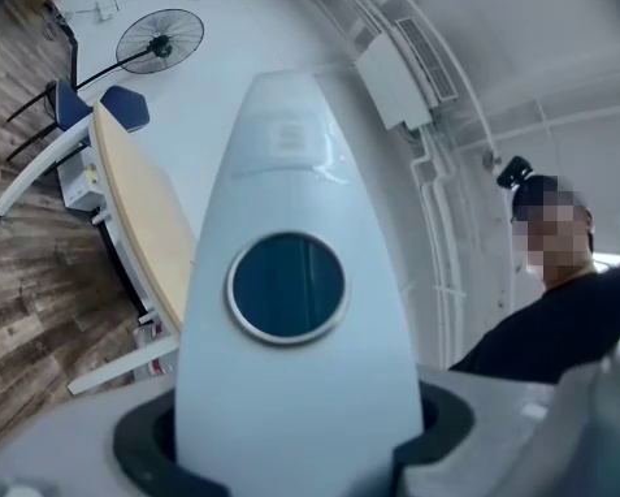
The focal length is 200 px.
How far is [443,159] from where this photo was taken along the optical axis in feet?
5.684

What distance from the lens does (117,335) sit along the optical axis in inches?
36.68

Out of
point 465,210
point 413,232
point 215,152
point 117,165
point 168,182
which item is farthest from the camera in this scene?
point 413,232

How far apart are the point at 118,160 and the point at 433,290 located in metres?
3.461

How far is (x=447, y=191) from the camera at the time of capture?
206.0 cm

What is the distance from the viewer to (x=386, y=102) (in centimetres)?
178.3

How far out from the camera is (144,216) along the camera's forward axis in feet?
2.092

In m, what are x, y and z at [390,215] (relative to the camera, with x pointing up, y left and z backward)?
(0.397, -0.946, -2.252)

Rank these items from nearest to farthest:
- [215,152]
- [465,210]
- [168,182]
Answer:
1. [168,182]
2. [215,152]
3. [465,210]

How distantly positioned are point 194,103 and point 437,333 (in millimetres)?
4352

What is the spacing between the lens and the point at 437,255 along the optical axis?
1962mm

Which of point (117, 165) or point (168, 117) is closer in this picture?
point (117, 165)

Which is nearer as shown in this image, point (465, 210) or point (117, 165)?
point (117, 165)

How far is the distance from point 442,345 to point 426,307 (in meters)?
0.580

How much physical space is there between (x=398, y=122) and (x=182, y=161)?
6.822 feet

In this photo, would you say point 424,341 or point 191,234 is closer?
point 191,234

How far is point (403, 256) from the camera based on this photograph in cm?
235.6

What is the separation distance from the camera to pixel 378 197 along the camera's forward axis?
2.177m

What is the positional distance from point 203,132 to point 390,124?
1.841 m

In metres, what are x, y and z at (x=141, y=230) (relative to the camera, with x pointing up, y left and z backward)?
(0.077, 0.603, -0.562)

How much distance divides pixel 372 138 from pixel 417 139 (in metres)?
0.531

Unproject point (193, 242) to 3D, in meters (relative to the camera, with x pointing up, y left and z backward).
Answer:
(0.057, 0.866, -1.312)

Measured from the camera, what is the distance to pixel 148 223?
0.661 metres
